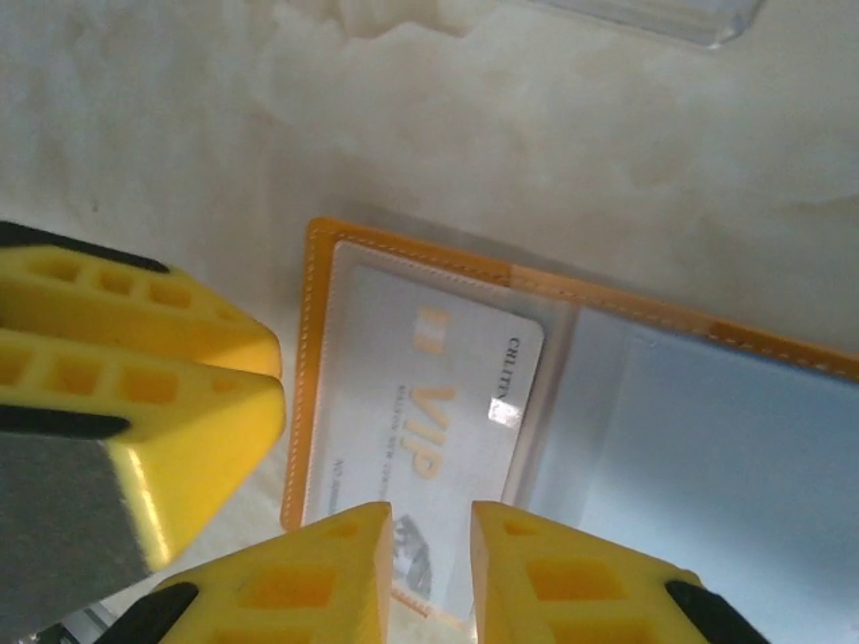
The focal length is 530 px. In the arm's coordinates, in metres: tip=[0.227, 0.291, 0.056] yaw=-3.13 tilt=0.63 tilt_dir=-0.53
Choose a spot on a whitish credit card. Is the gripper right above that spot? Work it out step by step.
Whitish credit card: at (435, 384)
Spot straight below the gripper: (511, 460)
Error right in the picture ≈ -0.020 m
Error up in the picture ≈ 0.016 m
Picture right, in the arm's axes = (cos(yaw), sin(yaw)) = (cos(-3.13), sin(-3.13)) = (-1.000, -0.012)
Picture up, in the arm's axes = (-sin(yaw), cos(yaw)) = (0.012, -1.000)
Move = error right * picture right + error up * picture up = -0.020 * (-1.000, -0.012) + 0.016 * (0.012, -1.000) = (0.020, -0.016) m
New position = tip + move = (0.227, 0.291) + (0.020, -0.016) = (0.247, 0.275) m
Distance to move = sqrt(0.020^2 + (-0.016)^2) = 0.026 m
Lined up (within 0.02 m)? 0.026 >= 0.02, so no
